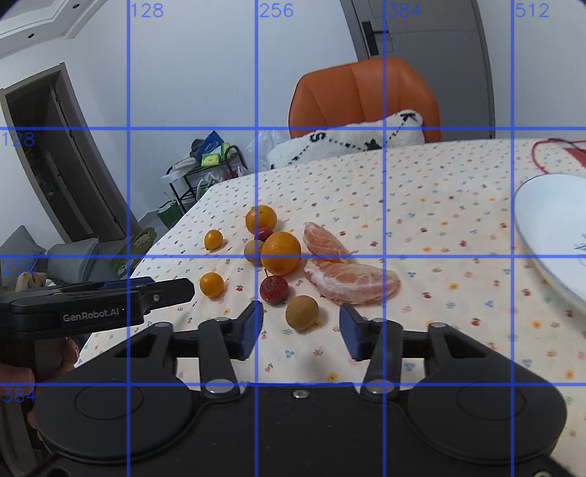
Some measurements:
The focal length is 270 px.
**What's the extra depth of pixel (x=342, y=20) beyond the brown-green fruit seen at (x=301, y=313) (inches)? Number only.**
42

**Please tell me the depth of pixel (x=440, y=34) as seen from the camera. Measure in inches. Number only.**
46

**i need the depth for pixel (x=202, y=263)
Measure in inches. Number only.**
13

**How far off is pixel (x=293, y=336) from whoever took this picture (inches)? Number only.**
8

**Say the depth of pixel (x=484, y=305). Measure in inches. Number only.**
7

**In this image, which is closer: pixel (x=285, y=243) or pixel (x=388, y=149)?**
pixel (x=285, y=243)

